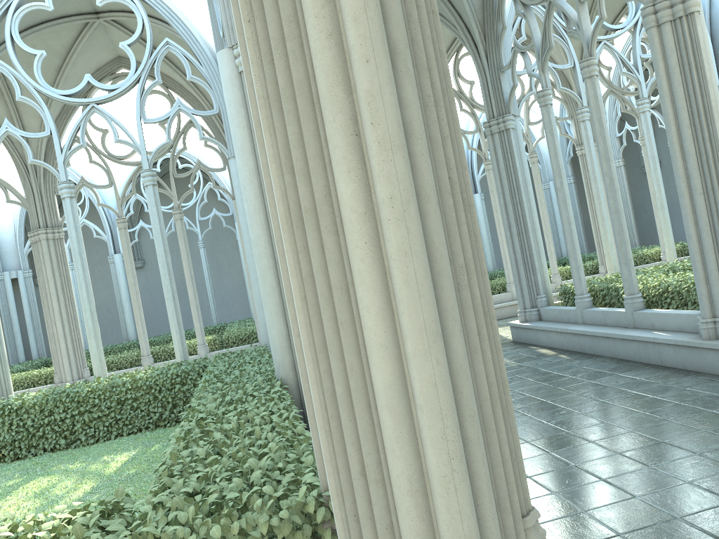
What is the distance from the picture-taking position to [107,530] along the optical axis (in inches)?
112

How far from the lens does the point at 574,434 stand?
5536 millimetres

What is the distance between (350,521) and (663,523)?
244 cm

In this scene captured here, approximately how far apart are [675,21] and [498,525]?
650 centimetres

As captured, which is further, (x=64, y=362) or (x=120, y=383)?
(x=64, y=362)

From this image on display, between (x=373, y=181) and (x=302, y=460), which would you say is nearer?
(x=373, y=181)

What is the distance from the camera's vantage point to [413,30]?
7.00 ft

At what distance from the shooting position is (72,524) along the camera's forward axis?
106 inches

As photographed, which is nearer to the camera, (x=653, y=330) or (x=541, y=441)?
(x=541, y=441)

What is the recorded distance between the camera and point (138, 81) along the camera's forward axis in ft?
33.5

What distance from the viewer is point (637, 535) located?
355 centimetres

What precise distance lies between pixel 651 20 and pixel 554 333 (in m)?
4.98

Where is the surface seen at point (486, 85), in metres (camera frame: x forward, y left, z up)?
(11.33, -2.31, 3.34)

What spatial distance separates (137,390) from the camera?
9.03m

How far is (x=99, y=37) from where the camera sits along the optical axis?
43.4 feet

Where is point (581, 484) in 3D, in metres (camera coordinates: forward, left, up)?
(4.41, -1.57, -1.52)

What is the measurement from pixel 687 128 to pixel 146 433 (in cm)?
789

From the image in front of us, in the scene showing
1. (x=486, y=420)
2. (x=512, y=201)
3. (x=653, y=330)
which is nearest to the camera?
(x=486, y=420)

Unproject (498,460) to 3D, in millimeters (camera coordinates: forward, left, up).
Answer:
(2123, -475, -650)

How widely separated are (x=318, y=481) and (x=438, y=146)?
150 cm

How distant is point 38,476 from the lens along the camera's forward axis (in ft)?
24.2

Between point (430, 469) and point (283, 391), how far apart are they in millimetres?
3482

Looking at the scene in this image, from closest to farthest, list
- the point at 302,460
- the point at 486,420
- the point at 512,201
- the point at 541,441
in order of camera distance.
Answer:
the point at 486,420 < the point at 302,460 < the point at 541,441 < the point at 512,201
